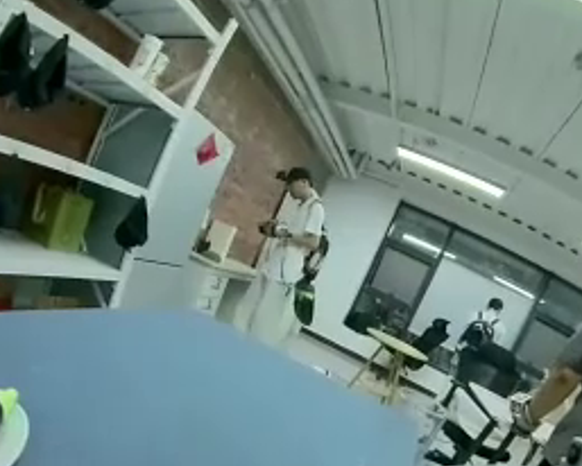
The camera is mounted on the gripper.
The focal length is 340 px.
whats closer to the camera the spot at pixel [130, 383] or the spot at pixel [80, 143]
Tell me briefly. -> Should be the spot at pixel [130, 383].
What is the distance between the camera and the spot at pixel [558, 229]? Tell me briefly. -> Looks like 3.79 metres.
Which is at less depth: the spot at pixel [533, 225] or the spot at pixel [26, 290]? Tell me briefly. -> That's the spot at pixel [26, 290].
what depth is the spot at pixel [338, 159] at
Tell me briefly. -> Maybe 4.66 metres.
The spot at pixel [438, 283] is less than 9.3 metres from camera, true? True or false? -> true
